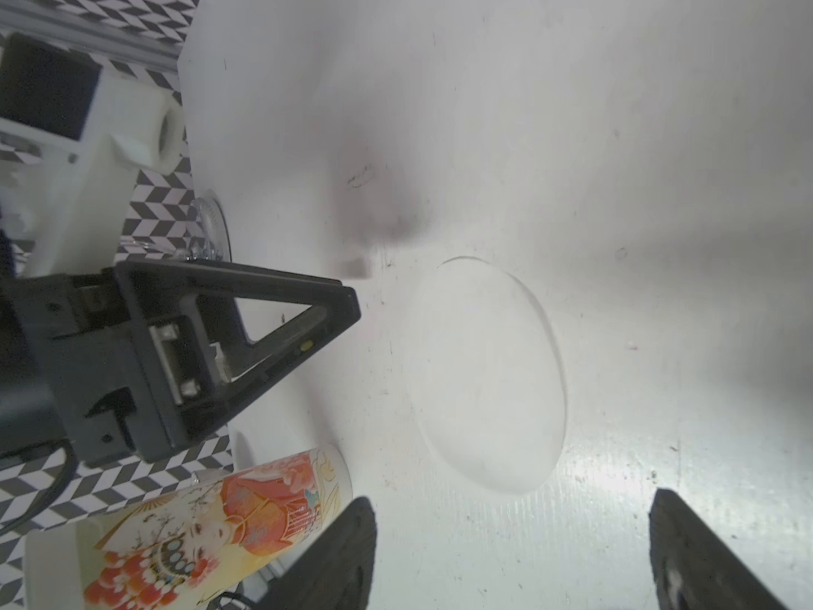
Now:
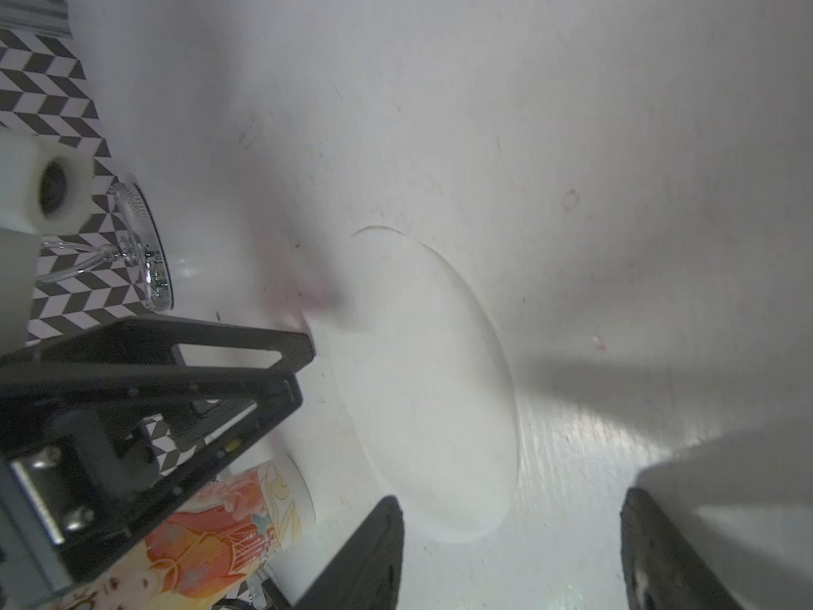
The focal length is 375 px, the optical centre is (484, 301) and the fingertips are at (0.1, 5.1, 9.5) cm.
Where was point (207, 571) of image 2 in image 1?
[266, 533]
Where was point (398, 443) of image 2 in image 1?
[457, 425]
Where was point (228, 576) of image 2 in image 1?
[280, 542]
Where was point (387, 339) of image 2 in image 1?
[460, 339]
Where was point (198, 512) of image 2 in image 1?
[263, 481]
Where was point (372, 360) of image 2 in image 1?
[444, 358]
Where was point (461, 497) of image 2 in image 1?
[509, 467]
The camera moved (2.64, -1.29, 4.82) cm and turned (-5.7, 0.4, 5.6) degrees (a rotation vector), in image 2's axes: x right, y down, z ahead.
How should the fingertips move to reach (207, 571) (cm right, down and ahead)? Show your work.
Same point in image 1: (266, 533)
Lens distortion: small
Without the rotation = (266, 533) rotated by (5.7, -0.4, -5.6) degrees = (296, 504)
Parallax in x = 296 - 207 = 89 px
Pixels from centre = 296 - 484 = -188 px
Depth = (focal length * move right - pixels from centre * move ahead) / parallax = (375 * 2.64 - (-188) * 4.82) / 89 = (990 - (-906.16)) / 89 = 1896.16 / 89 = 21.3 cm
Right of the camera ≈ -15.9 cm
Down from the camera ≈ 14.4 cm
Offset = (right, down, depth) - fingertips = (-15.9, 14.4, 21.3) - (0.1, 5.1, 9.5) = (-16.0, 9.3, 11.8) cm
Would closing now pinch that exact spot? no
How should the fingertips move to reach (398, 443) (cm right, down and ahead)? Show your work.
Same point in image 1: (457, 425)
Lens distortion: small
Without the rotation = (457, 425) rotated by (5.7, -0.4, -5.6) degrees = (465, 387)
Parallax in x = 465 - 398 = 67 px
Pixels from centre = 465 - 484 = -19 px
Depth = (focal length * move right - pixels from centre * move ahead) / parallax = (375 * 2.64 - (-19) * 4.82) / 67 = (990 - (-91.58)) / 67 = 1081.58 / 67 = 16.1 cm
Right of the camera ≈ -3.7 cm
Down from the camera ≈ 5.7 cm
Offset = (right, down, depth) - fingertips = (-3.7, 5.7, 16.1) - (0.1, 5.1, 9.5) = (-3.8, 0.6, 6.6) cm
Would closing now pinch that exact spot? no
